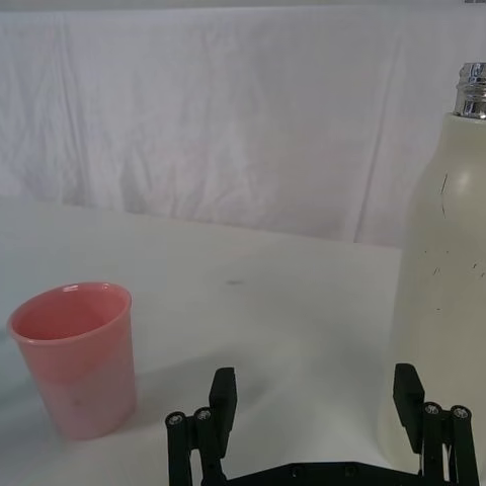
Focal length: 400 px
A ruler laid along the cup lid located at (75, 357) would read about 10.0 centimetres.
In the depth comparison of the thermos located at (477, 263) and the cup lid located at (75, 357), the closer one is the thermos.
